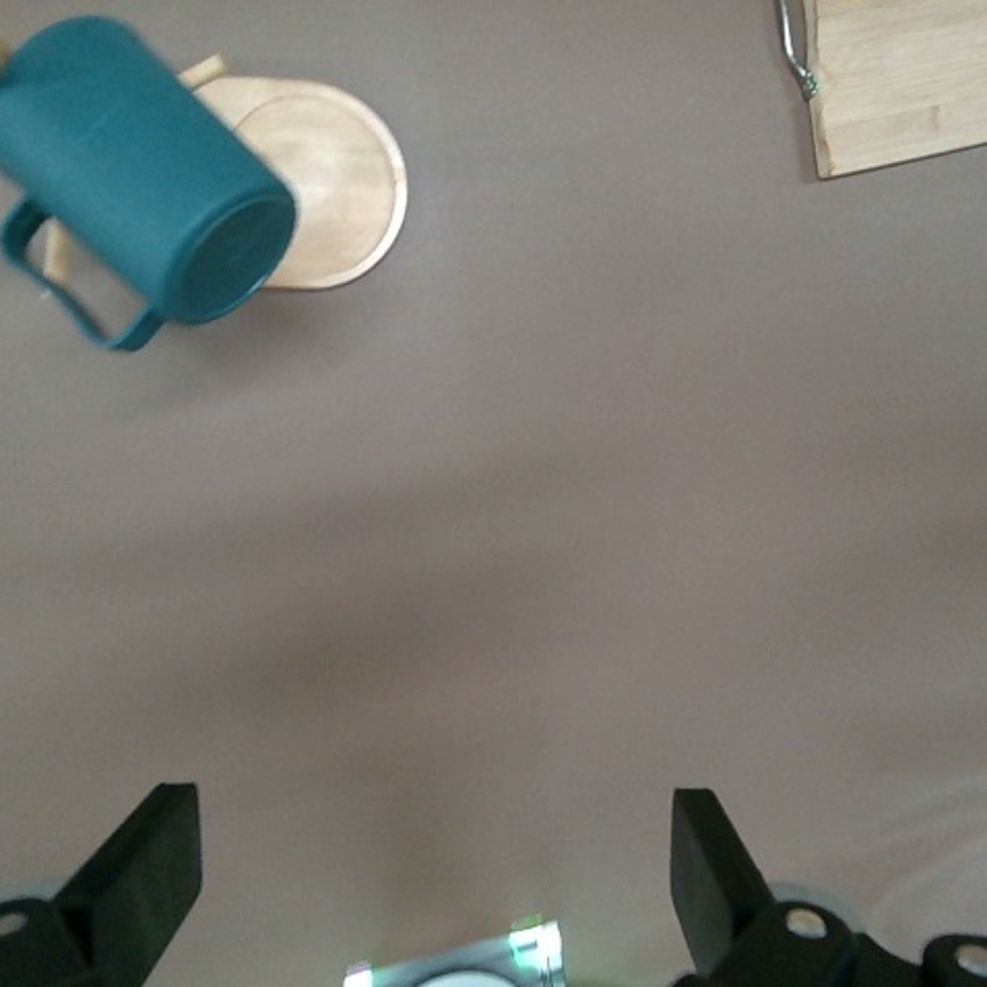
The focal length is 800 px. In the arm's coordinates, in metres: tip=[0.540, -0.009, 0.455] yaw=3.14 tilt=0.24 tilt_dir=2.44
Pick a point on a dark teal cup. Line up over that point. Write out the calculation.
Dark teal cup: pixel (114, 151)
Going straight down, the gripper lands at: (361, 441)
Gap right in the image ~ -0.092 m
Gap up in the image ~ 0.158 m
Image right, in the arm's axes = (cos(yaw), sin(yaw)) = (cos(3.14), sin(3.14)) = (-1.000, 0.002)
Image up, in the arm's axes = (-sin(yaw), cos(yaw)) = (-0.002, -1.000)
Move = gap right * image right + gap up * image up = -0.092 * (-1.000, 0.002) + 0.158 * (-0.002, -1.000) = (0.092, -0.158) m
Goal = tip + move = (0.540, -0.009) + (0.092, -0.158) = (0.632, -0.167) m
Distance to move = sqrt(0.092**2 + (-0.158)**2) = 0.183 m
Lined up before moving (within 0.02 m)? 0.183 >= 0.02, so no
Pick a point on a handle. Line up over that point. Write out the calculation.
Handle: pixel (25, 217)
Going straight down, the gripper lands at: (361, 441)
Gap right in the image ~ -0.141 m
Gap up in the image ~ 0.139 m
Image right, in the arm's axes = (cos(yaw), sin(yaw)) = (cos(3.14), sin(3.14)) = (-1.000, 0.002)
Image up, in the arm's axes = (-sin(yaw), cos(yaw)) = (-0.002, -1.000)
Move = gap right * image right + gap up * image up = -0.141 * (-1.000, 0.002) + 0.139 * (-0.002, -1.000) = (0.141, -0.139) m
Goal = tip + move = (0.540, -0.009) + (0.141, -0.139) = (0.681, -0.148) m
Distance to move = sqrt(0.141**2 + (-0.139)**2) = 0.198 m
Lined up before moving (within 0.02 m)? 0.198 >= 0.02, so no
